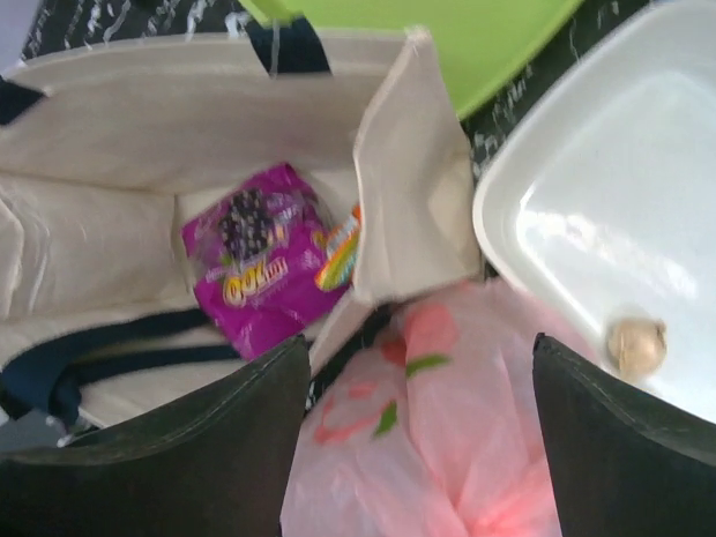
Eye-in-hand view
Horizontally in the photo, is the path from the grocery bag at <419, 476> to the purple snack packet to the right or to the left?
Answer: left
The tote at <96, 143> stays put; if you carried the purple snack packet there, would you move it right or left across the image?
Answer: left
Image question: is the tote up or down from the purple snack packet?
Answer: up
